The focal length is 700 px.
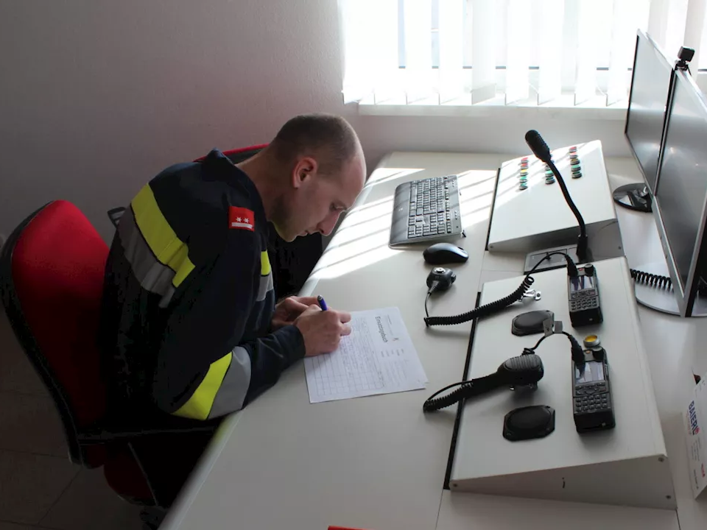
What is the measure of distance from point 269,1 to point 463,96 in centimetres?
71

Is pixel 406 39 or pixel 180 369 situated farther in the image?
pixel 406 39

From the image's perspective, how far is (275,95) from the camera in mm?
2455

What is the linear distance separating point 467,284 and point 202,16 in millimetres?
1445

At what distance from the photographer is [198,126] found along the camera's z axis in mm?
2586

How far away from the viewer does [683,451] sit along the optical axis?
1049mm

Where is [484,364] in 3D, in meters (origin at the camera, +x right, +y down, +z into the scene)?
(0.23, 0.17, 1.20)

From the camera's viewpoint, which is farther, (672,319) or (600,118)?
(600,118)

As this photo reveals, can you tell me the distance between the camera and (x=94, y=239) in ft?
4.84

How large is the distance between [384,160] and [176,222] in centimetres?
126

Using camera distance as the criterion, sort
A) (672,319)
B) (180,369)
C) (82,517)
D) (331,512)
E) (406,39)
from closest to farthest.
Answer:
1. (331,512)
2. (180,369)
3. (672,319)
4. (82,517)
5. (406,39)

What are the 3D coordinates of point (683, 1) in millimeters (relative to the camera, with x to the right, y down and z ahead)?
(966, -770, 2042)

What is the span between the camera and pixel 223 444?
1124mm

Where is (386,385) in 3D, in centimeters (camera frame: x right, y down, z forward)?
(6, 21, 124)

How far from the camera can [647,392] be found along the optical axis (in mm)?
1009

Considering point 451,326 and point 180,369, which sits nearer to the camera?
point 180,369

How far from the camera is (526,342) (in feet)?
4.05

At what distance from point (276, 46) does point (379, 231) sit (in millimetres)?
906

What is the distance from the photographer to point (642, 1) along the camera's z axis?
2.06 m

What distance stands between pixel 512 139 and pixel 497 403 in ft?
4.62

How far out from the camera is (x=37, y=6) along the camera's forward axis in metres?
2.52

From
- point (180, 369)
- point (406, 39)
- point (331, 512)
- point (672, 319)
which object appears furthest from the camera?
point (406, 39)

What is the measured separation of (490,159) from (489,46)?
1.17 ft
